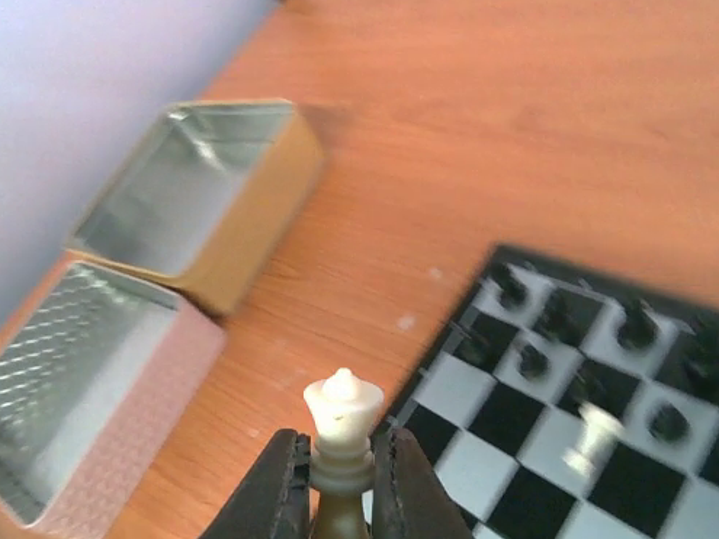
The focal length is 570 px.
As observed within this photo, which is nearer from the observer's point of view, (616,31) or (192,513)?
(192,513)

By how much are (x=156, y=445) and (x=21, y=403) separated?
6.68 inches

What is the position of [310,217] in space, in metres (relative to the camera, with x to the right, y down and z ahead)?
(-0.040, -0.043, 0.462)

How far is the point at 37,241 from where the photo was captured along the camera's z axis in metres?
0.64

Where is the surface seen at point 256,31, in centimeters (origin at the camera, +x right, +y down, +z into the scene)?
(-13.2, -30.4, 71.5)

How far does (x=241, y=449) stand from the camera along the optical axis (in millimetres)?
362

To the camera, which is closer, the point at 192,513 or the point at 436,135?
the point at 192,513

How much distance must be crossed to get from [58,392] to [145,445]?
147 mm

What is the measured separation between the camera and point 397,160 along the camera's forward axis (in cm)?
45.5

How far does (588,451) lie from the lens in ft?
0.83

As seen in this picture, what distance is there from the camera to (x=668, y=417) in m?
0.25

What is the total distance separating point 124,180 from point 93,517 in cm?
30.7

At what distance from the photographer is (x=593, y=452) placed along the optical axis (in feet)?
0.84

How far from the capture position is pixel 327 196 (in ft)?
1.53

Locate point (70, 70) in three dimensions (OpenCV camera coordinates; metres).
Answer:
(-0.325, -0.224, 0.620)

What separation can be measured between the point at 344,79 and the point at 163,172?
205 millimetres

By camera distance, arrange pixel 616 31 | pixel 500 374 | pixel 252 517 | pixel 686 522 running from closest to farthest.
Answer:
pixel 252 517
pixel 686 522
pixel 500 374
pixel 616 31

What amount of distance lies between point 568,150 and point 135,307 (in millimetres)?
373

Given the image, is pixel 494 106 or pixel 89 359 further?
pixel 89 359

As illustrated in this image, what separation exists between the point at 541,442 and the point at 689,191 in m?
0.17

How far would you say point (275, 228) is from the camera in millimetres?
457

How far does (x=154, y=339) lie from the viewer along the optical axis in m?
0.46

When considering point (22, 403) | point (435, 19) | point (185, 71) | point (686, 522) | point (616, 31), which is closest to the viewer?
point (686, 522)
